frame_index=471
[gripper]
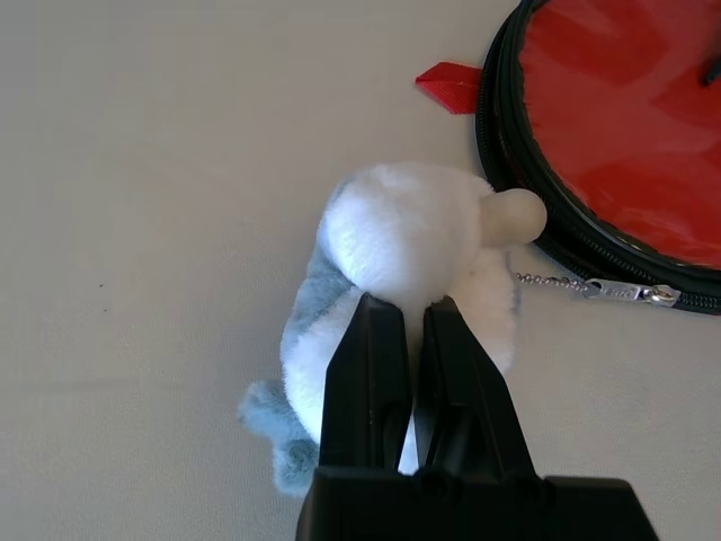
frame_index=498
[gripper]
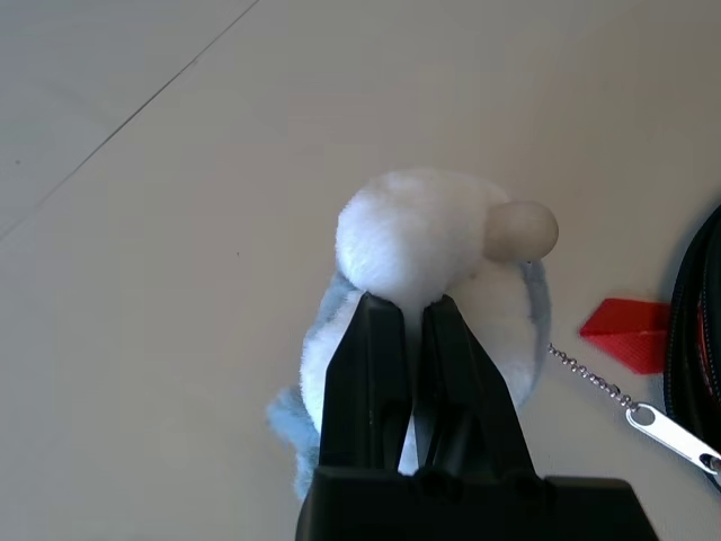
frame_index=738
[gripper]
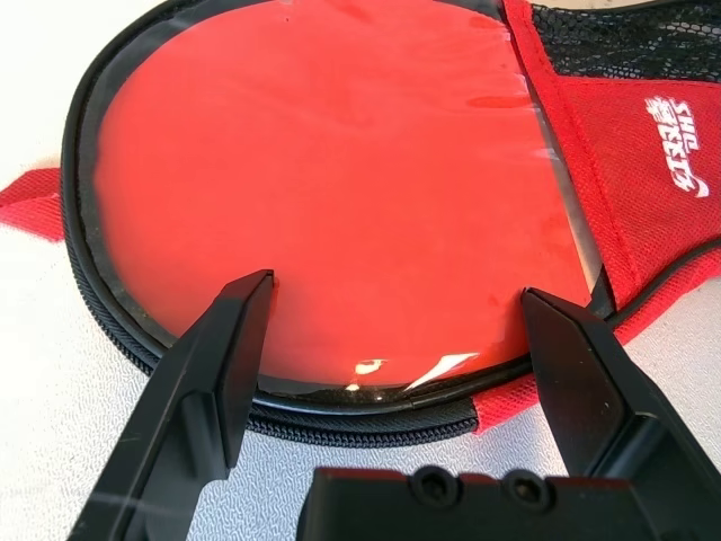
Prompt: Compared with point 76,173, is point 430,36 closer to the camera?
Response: no

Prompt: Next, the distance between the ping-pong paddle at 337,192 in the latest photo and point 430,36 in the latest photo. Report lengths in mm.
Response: Best guess: 83 millimetres.

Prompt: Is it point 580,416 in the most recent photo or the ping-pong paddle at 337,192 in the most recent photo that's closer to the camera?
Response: Point 580,416 in the most recent photo, I think.

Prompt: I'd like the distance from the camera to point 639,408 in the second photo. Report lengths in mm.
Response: Maybe 159 millimetres.

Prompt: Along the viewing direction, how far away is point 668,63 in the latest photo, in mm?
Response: 178 millimetres.

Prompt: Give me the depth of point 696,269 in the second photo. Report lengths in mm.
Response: 166 millimetres.

